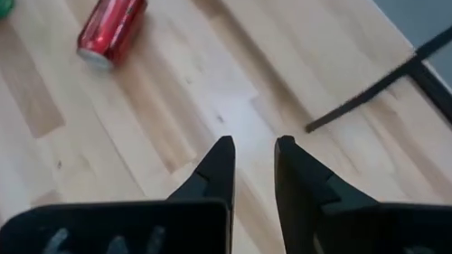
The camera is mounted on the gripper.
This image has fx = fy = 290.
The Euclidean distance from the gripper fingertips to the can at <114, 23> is 36cm.
